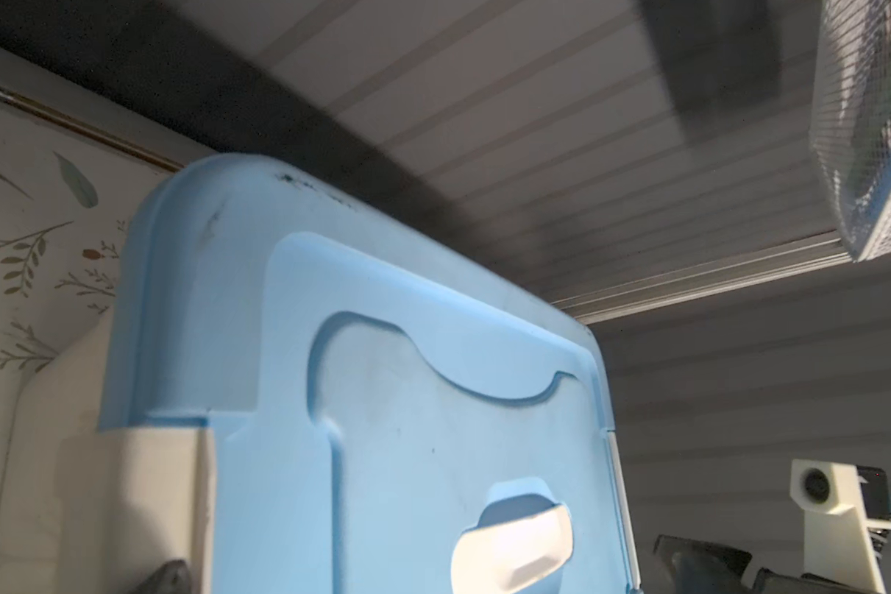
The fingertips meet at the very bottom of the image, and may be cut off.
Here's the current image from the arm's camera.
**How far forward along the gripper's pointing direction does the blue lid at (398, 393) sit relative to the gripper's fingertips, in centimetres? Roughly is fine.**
8

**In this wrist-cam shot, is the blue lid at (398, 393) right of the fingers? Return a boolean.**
False

